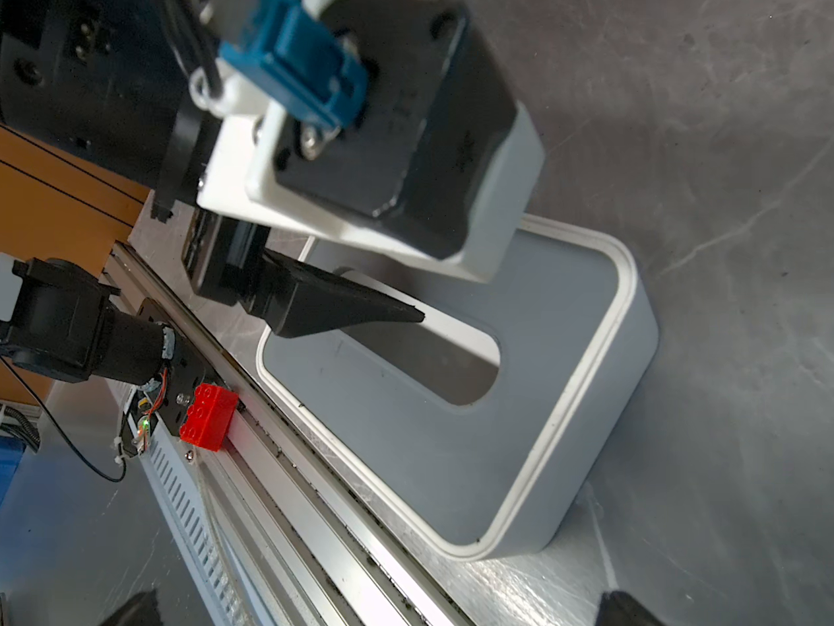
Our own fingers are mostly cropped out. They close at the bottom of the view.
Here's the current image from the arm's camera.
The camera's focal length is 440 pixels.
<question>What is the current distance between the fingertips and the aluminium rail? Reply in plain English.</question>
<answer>19.1 cm in a straight line.</answer>
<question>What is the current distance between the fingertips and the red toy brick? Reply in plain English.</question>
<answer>30.4 cm.</answer>
